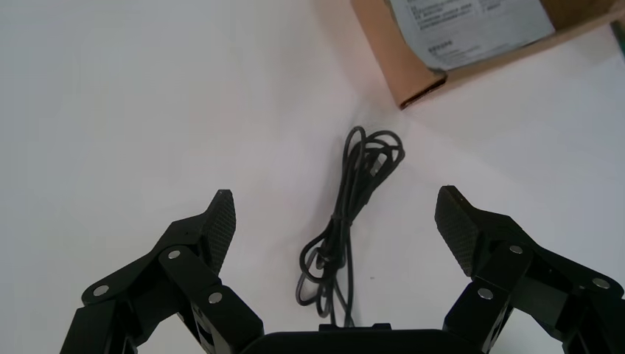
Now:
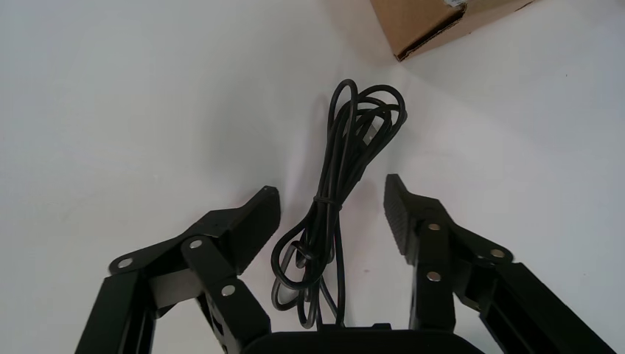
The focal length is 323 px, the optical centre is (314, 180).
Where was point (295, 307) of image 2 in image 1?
[314, 302]
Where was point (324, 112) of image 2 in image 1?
[340, 149]
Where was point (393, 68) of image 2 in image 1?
[396, 115]
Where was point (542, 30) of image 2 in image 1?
[525, 83]
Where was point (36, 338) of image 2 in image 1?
hidden
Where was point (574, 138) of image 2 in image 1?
[557, 174]
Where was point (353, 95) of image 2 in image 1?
[362, 138]
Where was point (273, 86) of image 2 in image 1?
[300, 130]
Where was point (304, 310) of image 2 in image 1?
[321, 304]
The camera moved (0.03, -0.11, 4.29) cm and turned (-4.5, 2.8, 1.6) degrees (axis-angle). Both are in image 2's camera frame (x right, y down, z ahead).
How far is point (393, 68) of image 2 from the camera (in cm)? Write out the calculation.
In image 1: (396, 115)
Lens distortion: small
With the camera's turn undone = (396, 115) rotated by (4.5, -2.8, -1.6) degrees = (379, 87)
Shift in y = 87 - 68 = 19 px
Pixels from centre = 87 - 180 = -93 px
Depth = (focal length * move down - pixels from centre * move ahead) / shift = (323 * (-0.11) - (-93) * 4.29) / 19 = (-35.53 - (-398.97)) / 19 = 363.44 / 19 = 19.1 cm
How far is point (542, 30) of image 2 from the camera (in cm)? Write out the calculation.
In image 1: (525, 83)
Lens distortion: small
With the camera's turn undone = (525, 83) rotated by (4.5, -2.8, -1.6) degrees = (505, 52)
Shift in x = 505 - 542 = -37 px
Pixels from centre = 505 - 314 = 191 px
Depth = (focal length * move right - pixels from centre * move ahead) / shift = (323 * 0.03 - 191 * 4.29) / (-37) = (9.69 - 819.39) / (-37) = -809.7 / (-37) = 21.9 cm
